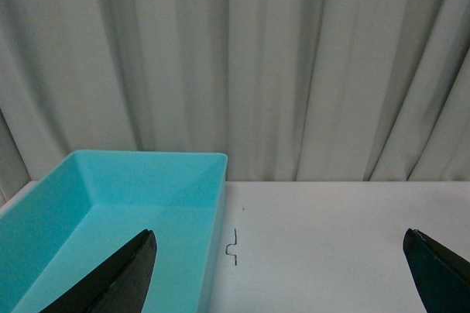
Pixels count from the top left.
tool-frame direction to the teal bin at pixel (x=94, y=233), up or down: Down.
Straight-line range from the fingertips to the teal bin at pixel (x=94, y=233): 444 mm.
